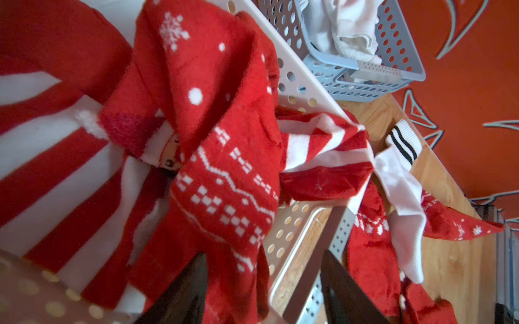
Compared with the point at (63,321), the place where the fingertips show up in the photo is higher.
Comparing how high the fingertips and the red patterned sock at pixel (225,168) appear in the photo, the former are lower.
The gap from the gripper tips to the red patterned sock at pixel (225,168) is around 5.0 cm.
